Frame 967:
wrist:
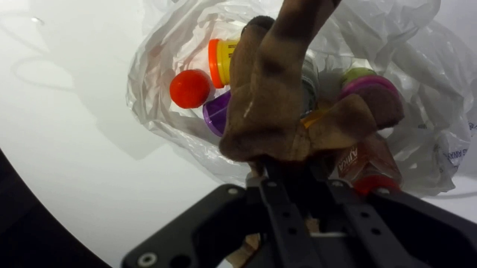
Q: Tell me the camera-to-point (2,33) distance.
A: 365 mm or so.
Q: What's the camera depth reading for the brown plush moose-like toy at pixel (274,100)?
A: Somewhere near 137 mm.
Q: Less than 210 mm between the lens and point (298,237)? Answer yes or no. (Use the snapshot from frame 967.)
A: Yes.
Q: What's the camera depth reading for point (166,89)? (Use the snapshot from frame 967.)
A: Point (166,89) sits about 319 mm away.
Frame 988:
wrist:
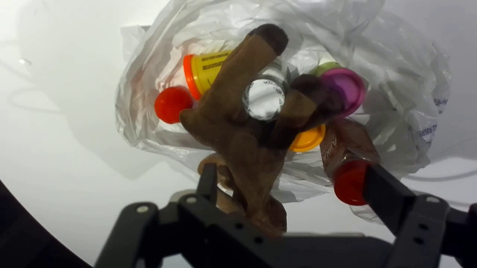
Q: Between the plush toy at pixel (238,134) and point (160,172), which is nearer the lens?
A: The plush toy at pixel (238,134) is in front.
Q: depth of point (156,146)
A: Roughly 321 mm from the viewpoint.
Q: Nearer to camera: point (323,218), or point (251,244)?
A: Point (251,244) is the nearer one.
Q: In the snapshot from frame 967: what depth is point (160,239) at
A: It's 90 mm away.
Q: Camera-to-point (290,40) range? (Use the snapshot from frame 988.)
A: It's 272 mm away.
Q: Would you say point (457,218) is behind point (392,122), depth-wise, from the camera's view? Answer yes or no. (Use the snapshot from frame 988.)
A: No.
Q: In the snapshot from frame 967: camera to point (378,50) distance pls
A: Maybe 235 mm.
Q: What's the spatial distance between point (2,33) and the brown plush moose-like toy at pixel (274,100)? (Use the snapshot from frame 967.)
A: About 422 mm, straight-line.
